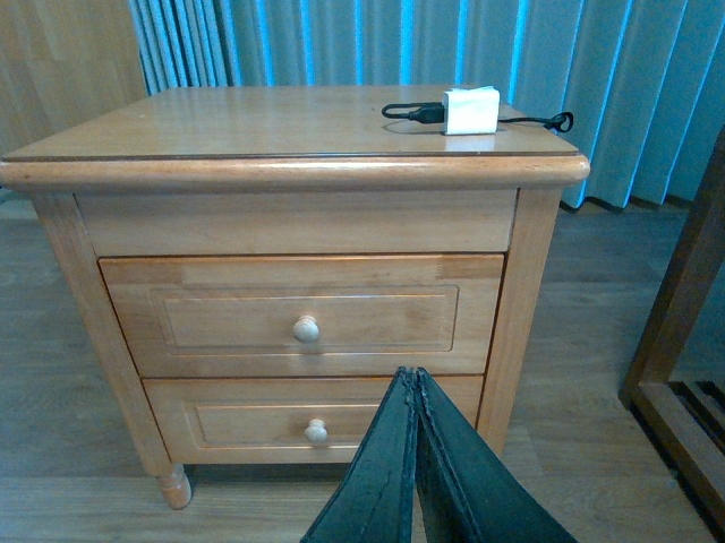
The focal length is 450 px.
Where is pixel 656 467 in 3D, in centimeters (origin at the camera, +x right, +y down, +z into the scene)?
(44.2, 28.8, 67.4)

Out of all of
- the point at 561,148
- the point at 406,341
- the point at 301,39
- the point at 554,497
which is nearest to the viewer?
the point at 561,148

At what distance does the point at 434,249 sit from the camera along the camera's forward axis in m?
0.407

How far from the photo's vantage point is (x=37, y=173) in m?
0.357

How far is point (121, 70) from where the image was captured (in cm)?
115.9

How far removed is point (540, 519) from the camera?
0.059 metres

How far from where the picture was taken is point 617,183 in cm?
146.9

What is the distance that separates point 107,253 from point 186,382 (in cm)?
16.5

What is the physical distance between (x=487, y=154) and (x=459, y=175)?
0.030m

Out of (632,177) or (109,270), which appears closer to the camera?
(109,270)

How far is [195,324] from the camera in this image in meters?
0.447

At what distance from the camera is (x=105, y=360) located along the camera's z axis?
473 mm

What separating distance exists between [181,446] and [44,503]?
11.07 inches

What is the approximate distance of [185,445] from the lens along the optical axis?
1.798 ft

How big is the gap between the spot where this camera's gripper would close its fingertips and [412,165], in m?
0.282

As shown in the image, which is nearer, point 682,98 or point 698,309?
point 698,309

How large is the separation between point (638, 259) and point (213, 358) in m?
1.173

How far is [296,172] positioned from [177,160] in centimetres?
9.7

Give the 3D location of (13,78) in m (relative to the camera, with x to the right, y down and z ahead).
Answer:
(-0.936, -0.532, 1.195)

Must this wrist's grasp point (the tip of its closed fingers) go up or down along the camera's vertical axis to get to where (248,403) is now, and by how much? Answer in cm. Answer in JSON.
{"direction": "down", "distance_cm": 12.0}

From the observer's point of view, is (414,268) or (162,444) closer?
(414,268)

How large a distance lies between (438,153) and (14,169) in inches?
13.40

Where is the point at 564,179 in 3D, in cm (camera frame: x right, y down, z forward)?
(16.2, -7.9, 36.1)

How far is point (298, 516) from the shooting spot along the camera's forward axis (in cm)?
61.9

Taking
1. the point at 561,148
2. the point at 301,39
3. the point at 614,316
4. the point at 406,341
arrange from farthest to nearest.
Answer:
the point at 301,39 → the point at 614,316 → the point at 406,341 → the point at 561,148

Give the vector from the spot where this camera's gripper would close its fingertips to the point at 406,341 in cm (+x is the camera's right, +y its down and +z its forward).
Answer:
(3.6, 4.3, 36.0)

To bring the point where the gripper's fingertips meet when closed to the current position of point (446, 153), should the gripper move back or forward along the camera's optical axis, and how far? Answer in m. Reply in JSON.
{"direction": "forward", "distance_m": 0.261}
